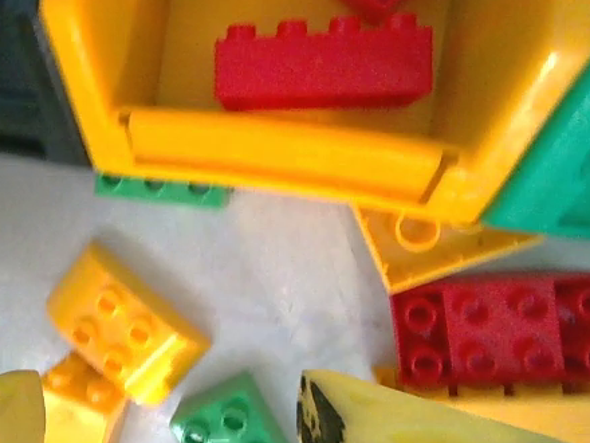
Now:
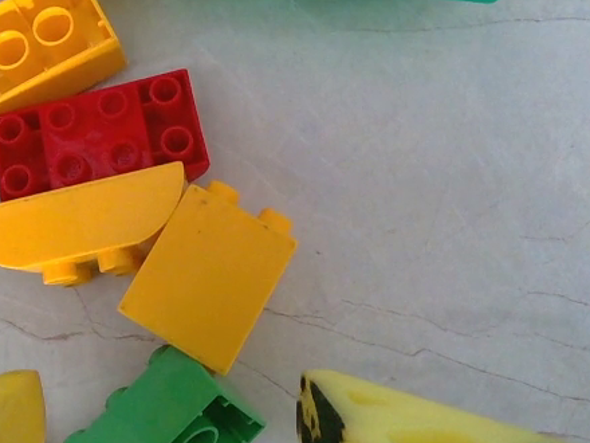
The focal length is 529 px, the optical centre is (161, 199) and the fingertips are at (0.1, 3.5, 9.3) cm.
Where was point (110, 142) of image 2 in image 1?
[517, 336]
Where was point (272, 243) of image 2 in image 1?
out of view
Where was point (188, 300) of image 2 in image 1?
out of view
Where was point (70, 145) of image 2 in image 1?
[473, 331]
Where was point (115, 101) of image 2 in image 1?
[527, 296]
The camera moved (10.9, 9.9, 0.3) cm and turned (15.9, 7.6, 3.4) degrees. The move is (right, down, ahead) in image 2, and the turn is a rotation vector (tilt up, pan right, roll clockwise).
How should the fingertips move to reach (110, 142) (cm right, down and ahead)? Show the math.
In image 1: (517, 336)
Lens distortion: small
Corrected for the turn = (517, 336) rotated by (-15.9, -7.6, -3.4) degrees = (466, 469)
Parallax in x = 466 - 110 = 356 px
Pixels from centre = 466 - 161 = 305 px
Depth = (focal length * move right - pixels from centre * move ahead) / parallax = (529 * 10.9 - 305 * 0.3) / 356 = (5766.1 - 91.5) / 356 = 5674.6 / 356 = 15.9 cm
Right of the camera = (x - centre x) * depth / focal length = (110 - 161) * 15.9 / 529 = -1.5 cm
Down from the camera = (y - centre y) * depth / focal length = (142 - 199) * 15.9 / 529 = -1.7 cm
Offset = (right, down, depth) - fingertips = (-1.5, -1.7, 15.9) - (0.1, 3.5, 9.3) = (-1.6, -5.2, 6.6) cm
Between the fingers? no
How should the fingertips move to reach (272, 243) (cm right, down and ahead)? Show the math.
In image 1: out of view, so can't triangulate
Estimated depth: about 13.4 cm
Right of the camera = (x - centre x) * depth / focal length = (272 - 161) * 13.4 / 529 = 2.8 cm
Down from the camera = (y - centre y) * depth / focal length = (243 - 199) * 13.4 / 529 = 1.1 cm
Offset = (right, down, depth) - fingertips = (2.8, 1.1, 13.4) - (0.1, 3.5, 9.3) = (2.7, -2.4, 4.1) cm
Between the fingers? no
